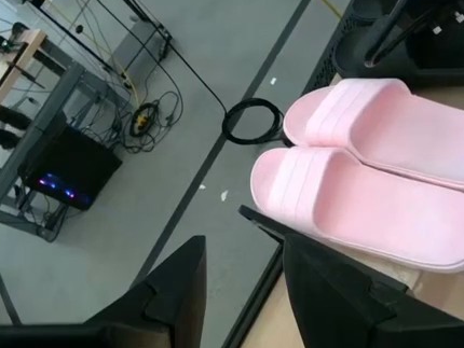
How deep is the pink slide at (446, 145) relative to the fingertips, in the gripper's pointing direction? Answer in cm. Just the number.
22.5
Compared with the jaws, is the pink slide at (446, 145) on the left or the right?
right
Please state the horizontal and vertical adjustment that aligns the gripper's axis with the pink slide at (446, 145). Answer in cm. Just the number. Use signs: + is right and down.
[21.2, 2.1]
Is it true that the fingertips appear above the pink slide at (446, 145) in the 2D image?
no
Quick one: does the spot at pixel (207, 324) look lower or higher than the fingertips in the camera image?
lower
